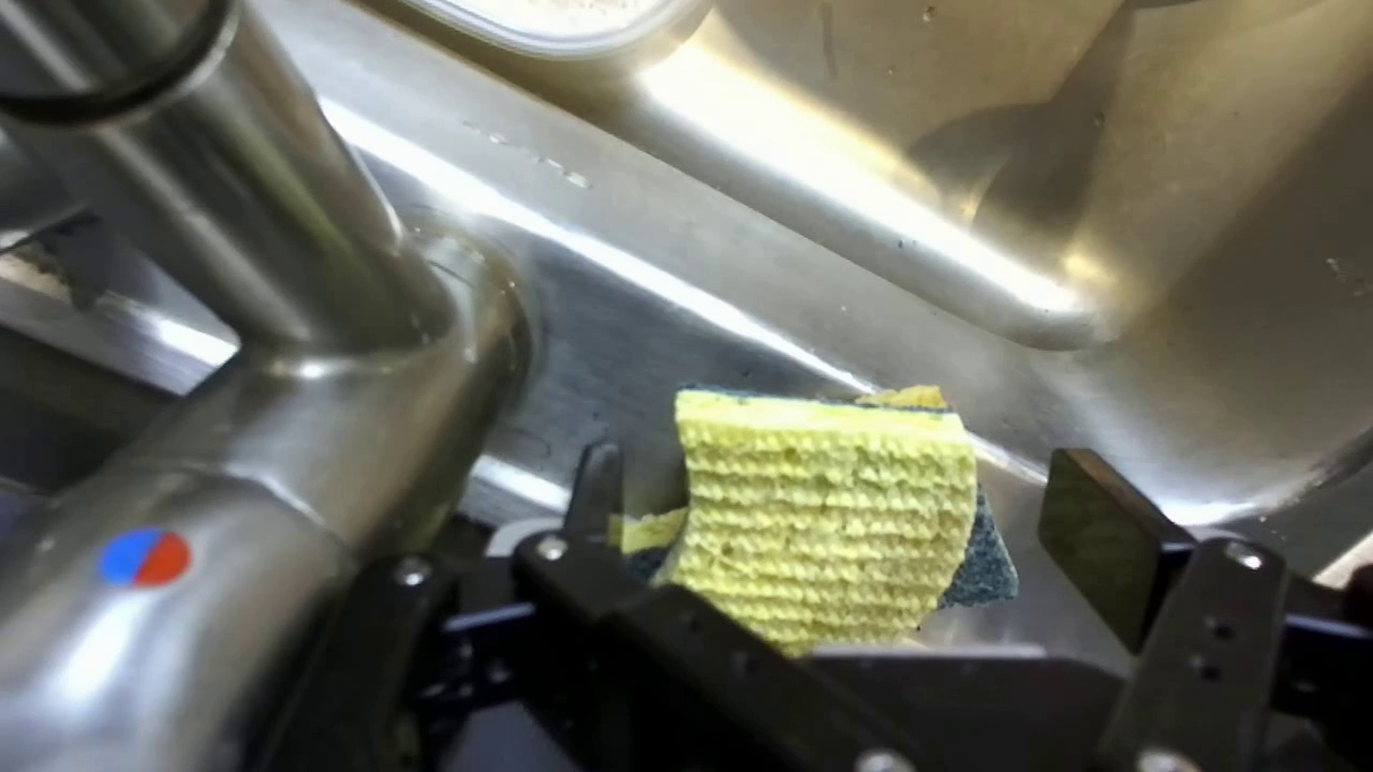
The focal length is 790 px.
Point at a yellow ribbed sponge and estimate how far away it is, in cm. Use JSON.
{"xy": [822, 543], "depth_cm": 18.7}
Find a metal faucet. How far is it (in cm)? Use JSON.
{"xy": [174, 572], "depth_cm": 9.6}
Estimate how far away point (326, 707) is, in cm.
8.2
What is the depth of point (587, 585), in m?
0.103
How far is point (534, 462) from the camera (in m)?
0.232
